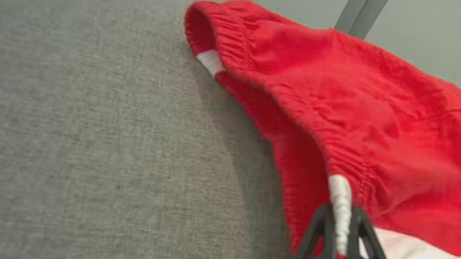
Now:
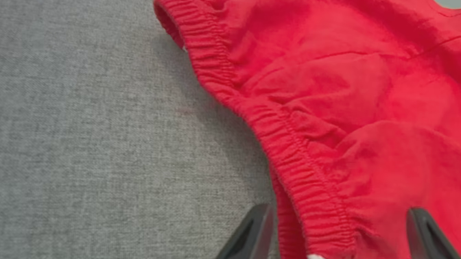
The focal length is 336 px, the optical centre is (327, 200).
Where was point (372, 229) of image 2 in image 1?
moved
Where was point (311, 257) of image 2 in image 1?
moved
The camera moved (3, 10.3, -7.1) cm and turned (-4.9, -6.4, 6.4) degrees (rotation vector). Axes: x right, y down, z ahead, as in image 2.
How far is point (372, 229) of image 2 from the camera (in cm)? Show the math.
Match in image 1: it moved, so can't triangulate
Estimated depth ≈ 13.5 cm
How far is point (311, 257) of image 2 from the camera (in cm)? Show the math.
Match in image 1: it moved, so can't triangulate
Estimated depth ≈ 12.3 cm
